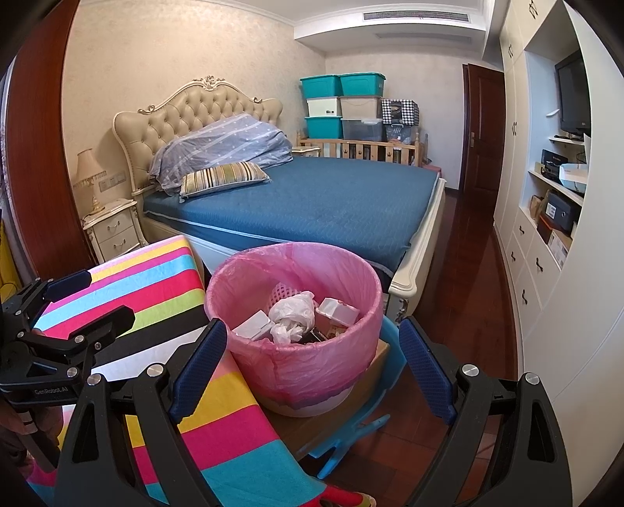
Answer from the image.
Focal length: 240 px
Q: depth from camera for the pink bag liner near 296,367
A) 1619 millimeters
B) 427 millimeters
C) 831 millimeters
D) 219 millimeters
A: D
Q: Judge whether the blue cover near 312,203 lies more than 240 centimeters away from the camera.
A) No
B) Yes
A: A
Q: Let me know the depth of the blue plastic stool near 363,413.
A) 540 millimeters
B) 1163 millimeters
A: A
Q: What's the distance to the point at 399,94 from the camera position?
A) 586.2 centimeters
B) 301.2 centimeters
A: B
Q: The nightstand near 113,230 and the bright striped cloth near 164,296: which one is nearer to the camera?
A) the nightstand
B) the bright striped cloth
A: B
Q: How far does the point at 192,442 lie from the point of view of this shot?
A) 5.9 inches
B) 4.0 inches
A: A
